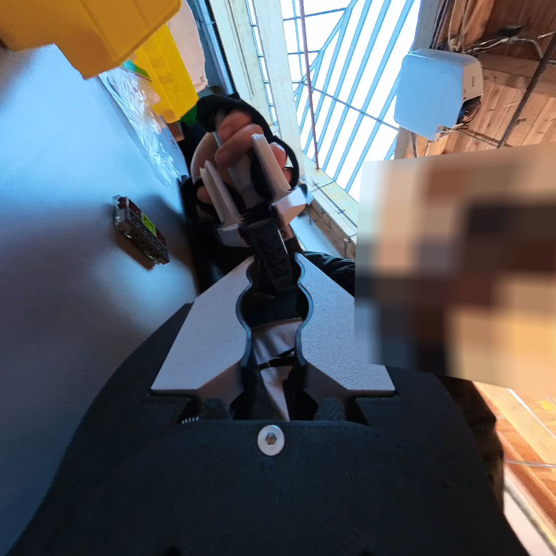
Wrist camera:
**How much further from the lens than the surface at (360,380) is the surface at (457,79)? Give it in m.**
1.60

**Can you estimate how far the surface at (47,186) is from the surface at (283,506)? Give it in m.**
0.16

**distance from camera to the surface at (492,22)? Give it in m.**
2.03

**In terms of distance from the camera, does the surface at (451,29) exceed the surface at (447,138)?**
Nope

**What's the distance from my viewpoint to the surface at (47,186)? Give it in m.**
0.12

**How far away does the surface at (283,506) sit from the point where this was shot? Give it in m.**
0.04

